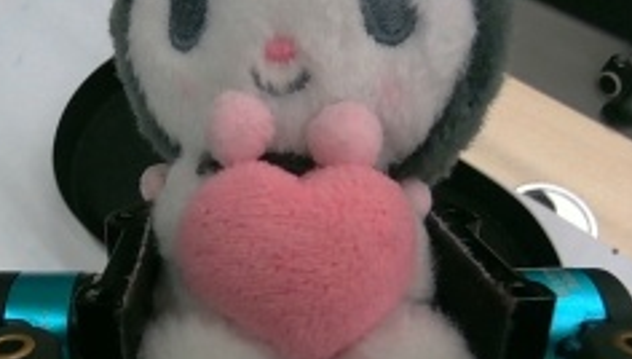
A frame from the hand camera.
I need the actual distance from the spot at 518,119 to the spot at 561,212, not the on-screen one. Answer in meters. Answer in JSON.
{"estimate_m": 0.069}
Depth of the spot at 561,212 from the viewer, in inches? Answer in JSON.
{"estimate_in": 14.5}
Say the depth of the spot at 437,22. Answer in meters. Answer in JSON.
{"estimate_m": 0.082}
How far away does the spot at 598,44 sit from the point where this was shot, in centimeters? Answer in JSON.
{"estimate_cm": 127.1}
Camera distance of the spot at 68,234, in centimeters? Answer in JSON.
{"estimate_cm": 32.6}
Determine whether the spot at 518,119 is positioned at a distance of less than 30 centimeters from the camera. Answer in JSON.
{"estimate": false}
